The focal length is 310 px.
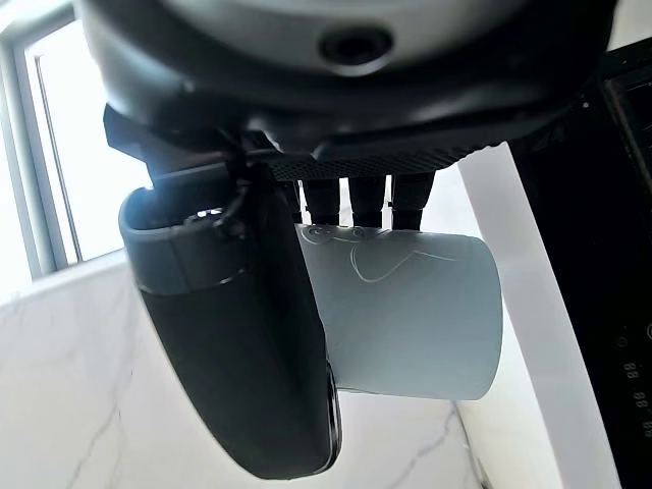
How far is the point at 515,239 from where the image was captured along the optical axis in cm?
24.0

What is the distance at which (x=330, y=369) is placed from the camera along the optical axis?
10.4cm

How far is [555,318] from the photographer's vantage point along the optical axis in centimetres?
23.2

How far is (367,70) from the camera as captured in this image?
0.150ft

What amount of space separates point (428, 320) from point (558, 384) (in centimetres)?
19.7

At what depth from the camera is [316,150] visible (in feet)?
0.186

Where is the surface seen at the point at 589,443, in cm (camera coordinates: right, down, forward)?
(19.6, 14.0, 22.7)

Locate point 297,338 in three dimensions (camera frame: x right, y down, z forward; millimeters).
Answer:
(-6, 20, 72)

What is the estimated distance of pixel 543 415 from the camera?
0.238 metres

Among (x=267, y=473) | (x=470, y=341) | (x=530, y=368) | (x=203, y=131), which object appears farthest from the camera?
(x=530, y=368)

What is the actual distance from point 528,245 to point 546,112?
0.727 ft

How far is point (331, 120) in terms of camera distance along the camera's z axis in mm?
51

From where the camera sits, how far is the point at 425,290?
4.57 inches

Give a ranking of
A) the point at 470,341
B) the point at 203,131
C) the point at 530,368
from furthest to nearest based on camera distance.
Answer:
1. the point at 530,368
2. the point at 470,341
3. the point at 203,131

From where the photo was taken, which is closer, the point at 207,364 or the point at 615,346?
the point at 207,364

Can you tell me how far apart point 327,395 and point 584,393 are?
24.5cm

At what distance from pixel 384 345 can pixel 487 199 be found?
0.620 feet

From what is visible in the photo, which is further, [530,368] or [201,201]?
[530,368]

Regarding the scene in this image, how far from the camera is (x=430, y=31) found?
4.2 cm

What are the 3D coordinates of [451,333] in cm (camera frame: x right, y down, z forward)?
(4.7, 2.9, 11.4)

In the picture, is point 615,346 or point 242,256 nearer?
point 242,256

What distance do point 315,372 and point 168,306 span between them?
39mm

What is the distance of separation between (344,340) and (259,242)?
0.061m
